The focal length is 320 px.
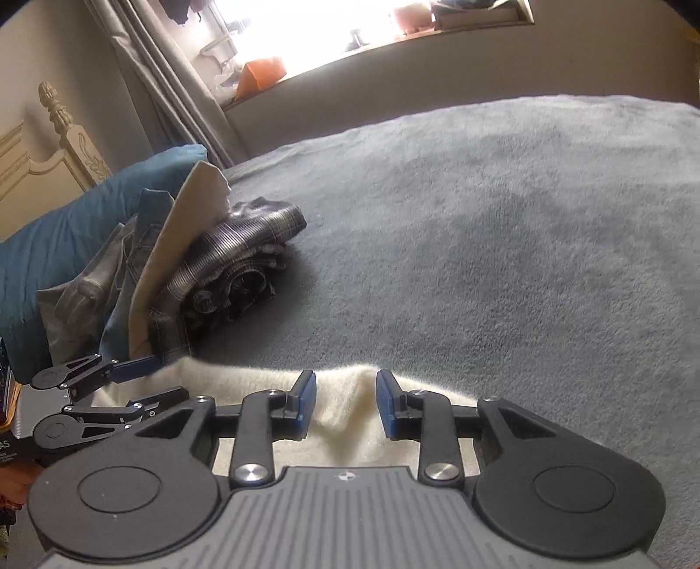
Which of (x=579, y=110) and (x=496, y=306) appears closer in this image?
(x=496, y=306)

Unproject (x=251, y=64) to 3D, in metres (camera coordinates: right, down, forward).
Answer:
(-0.442, -1.097, 1.184)

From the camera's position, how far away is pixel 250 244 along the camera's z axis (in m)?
0.295

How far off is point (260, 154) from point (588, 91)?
1479mm

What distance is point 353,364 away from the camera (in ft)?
0.752

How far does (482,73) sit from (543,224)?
1075mm

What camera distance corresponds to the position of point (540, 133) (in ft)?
1.166

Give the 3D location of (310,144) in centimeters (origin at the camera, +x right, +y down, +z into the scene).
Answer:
(-7.8, -33.4, 64.5)

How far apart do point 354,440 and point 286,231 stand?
21.4 centimetres

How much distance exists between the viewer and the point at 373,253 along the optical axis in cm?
30.6

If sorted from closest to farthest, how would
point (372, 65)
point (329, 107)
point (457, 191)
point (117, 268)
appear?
point (457, 191)
point (117, 268)
point (372, 65)
point (329, 107)

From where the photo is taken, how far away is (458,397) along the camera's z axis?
0.585 feet

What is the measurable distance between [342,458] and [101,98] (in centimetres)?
176.2

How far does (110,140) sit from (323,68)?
1013 millimetres

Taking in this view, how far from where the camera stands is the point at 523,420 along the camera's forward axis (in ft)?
0.242

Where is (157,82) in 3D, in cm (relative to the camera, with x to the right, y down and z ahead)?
(-82.7, -95.4, 101.3)

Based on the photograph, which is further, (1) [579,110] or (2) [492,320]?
(1) [579,110]

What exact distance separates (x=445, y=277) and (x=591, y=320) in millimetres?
120

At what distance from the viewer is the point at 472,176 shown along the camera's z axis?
1.117 ft

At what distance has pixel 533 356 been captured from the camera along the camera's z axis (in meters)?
0.177

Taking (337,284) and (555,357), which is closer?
(555,357)

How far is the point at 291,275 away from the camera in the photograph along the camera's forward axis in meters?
0.332

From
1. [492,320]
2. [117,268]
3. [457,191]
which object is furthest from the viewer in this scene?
[117,268]
